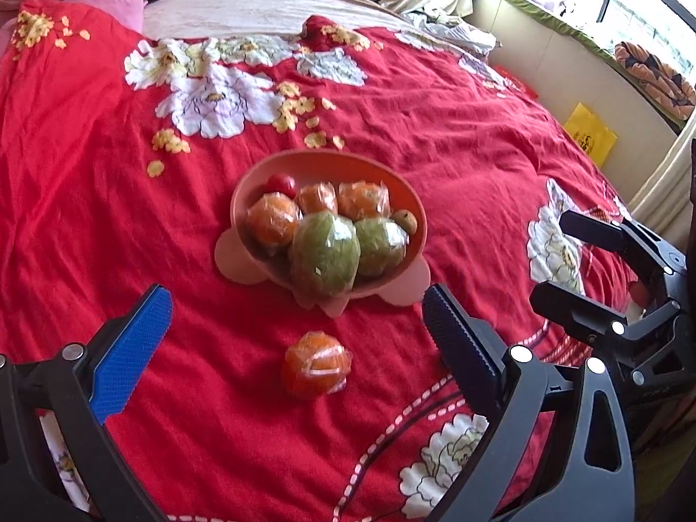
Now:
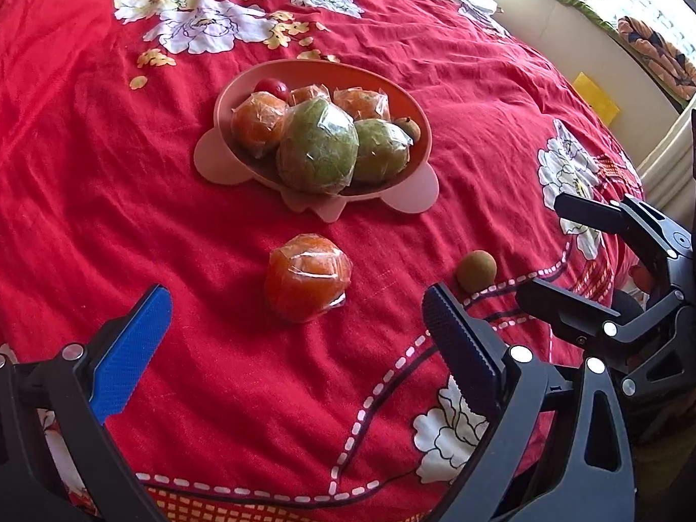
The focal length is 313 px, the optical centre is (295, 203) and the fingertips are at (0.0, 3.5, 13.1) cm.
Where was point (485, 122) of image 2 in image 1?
[479, 200]
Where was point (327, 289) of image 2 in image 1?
[332, 379]
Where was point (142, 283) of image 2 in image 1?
[179, 370]
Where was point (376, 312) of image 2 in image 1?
[371, 390]
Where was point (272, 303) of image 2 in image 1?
[287, 388]
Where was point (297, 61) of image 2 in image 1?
[305, 151]
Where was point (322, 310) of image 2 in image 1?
[327, 392]
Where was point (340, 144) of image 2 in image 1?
[344, 258]
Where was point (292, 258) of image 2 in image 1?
[304, 361]
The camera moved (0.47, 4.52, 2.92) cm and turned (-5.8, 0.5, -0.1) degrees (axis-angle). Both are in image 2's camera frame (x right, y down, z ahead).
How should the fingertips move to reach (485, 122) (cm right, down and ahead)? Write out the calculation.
Same point in image 1: (479, 200)
Lens distortion: too large to triangulate
Depth ≈ 24.6 cm
Right of the camera ≈ 17.7 cm
Down from the camera ≈ -7.6 cm
From the fingertips = (right, down, depth) - fingertips = (17.7, -7.6, 24.6) - (0.0, 3.5, 13.1) = (17.7, -11.1, 11.5) cm
Between the fingers? no
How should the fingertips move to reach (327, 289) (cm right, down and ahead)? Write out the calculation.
Same point in image 1: (332, 379)
Lens distortion: too large to triangulate
Depth ≈ 13.6 cm
Right of the camera ≈ 1.4 cm
Down from the camera ≈ 3.9 cm
From the fingertips = (right, down, depth) - fingertips = (1.4, 3.9, 13.6) - (0.0, 3.5, 13.1) = (1.4, 0.4, 0.5) cm
Between the fingers? yes
